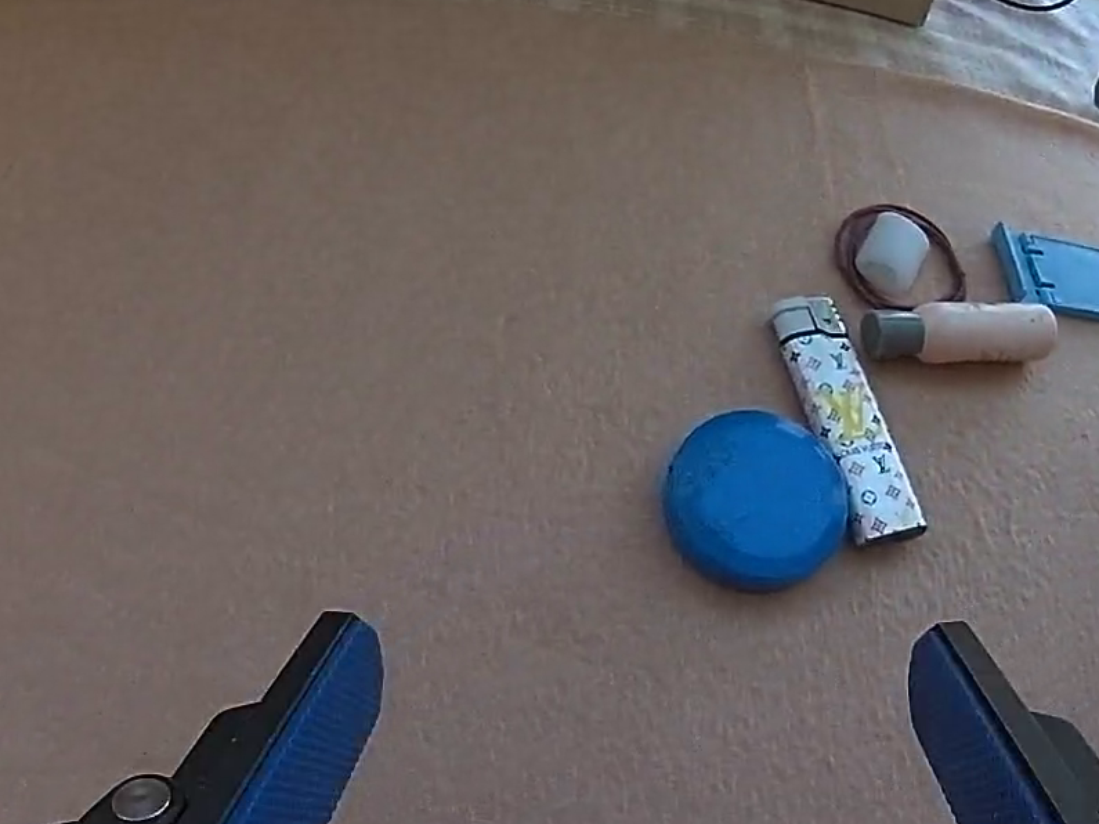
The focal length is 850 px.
Is it false that the blue round lid sits right of the photo's centre?

no

Which half of a mirrored copy of this photo contains the blue round lid, left or right?

left

